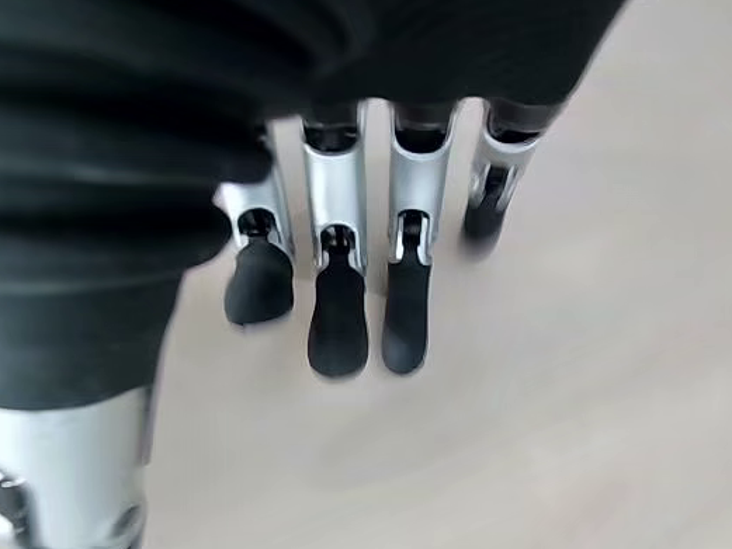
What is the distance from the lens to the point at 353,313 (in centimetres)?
15.6

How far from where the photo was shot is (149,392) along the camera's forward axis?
2.45 inches

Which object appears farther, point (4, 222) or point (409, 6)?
point (409, 6)

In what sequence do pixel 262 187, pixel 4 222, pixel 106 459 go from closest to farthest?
pixel 4 222, pixel 106 459, pixel 262 187

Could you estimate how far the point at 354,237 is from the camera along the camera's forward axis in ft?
0.56

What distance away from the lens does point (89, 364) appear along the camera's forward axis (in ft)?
0.16

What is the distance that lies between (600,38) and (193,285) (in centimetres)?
14.3

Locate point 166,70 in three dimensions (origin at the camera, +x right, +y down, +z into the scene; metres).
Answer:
(-0.021, -0.021, 0.046)

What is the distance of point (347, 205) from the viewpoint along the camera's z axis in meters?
0.16

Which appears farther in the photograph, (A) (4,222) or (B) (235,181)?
(B) (235,181)

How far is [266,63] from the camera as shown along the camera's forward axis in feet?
0.17

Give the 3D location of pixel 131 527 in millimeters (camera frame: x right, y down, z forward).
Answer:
(-41, 44, 70)

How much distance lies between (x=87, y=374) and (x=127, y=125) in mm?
29

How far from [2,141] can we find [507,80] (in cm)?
7.4

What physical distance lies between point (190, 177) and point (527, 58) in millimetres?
56

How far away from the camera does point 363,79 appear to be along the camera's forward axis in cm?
6.9

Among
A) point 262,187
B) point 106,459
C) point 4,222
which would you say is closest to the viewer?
point 4,222

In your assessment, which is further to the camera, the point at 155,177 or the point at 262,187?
the point at 262,187

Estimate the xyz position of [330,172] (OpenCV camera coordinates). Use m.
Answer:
(-0.012, -0.034, 0.150)

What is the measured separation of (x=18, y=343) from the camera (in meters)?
0.04

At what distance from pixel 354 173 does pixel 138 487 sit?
4.49 inches

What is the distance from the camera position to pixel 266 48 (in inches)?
2.00
